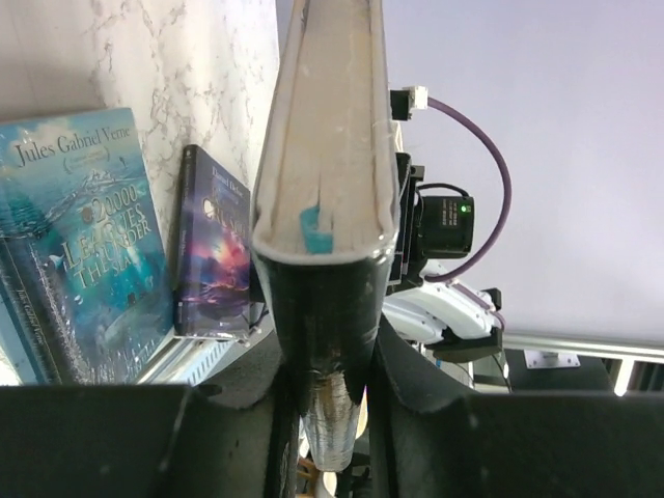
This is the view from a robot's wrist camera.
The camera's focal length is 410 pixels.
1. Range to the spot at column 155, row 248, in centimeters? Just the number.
38.7
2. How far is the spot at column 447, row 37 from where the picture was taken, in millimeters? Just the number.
701
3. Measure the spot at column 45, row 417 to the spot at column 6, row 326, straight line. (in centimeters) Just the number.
30.7
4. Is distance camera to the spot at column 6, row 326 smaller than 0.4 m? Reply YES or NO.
YES.
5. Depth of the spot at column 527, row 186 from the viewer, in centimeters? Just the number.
76.0
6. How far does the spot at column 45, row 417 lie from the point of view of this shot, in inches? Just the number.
1.3
